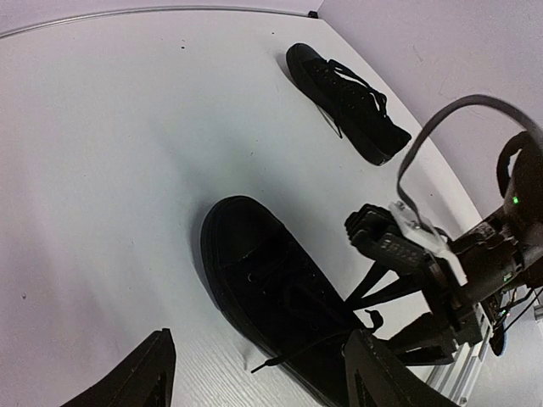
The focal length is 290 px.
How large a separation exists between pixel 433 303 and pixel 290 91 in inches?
14.33

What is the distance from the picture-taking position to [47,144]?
0.23 m

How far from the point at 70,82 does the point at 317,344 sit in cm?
38.5

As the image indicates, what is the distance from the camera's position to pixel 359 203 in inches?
14.85

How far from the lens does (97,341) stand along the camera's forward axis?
0.600ft

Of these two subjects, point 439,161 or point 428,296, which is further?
point 439,161

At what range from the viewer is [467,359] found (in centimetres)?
32.0

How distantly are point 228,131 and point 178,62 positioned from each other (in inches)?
5.36

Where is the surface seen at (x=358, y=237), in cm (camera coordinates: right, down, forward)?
(5.6, 2.4, 16.5)

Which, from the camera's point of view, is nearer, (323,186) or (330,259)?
(330,259)

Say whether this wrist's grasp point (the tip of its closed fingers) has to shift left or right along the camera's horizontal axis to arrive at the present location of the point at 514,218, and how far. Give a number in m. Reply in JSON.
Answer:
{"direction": "right", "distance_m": 0.159}

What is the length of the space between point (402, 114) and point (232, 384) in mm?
614

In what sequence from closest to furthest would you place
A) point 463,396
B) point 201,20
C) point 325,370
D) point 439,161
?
1. point 325,370
2. point 463,396
3. point 201,20
4. point 439,161

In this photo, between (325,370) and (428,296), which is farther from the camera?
(325,370)

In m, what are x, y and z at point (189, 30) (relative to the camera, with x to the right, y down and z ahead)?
(-0.123, -0.273, 0.407)

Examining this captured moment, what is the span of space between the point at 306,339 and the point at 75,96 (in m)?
0.35

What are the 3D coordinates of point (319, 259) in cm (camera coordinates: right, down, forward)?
(6.0, 6.8, 30.8)

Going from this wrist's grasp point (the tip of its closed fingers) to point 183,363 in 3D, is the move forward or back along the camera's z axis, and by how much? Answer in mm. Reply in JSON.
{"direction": "forward", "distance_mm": 111}

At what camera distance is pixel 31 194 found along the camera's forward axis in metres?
0.21

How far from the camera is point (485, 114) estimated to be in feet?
1.64

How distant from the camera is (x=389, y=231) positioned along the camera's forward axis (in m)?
0.16

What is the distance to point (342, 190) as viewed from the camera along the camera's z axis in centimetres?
37.4

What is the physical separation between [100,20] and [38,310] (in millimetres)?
412

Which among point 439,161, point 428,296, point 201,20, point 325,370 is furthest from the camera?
point 439,161

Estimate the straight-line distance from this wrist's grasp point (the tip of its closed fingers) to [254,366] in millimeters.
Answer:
165

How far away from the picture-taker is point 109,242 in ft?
0.74

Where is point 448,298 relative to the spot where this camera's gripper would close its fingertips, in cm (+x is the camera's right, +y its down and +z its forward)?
(12.9, 1.9, 7.3)
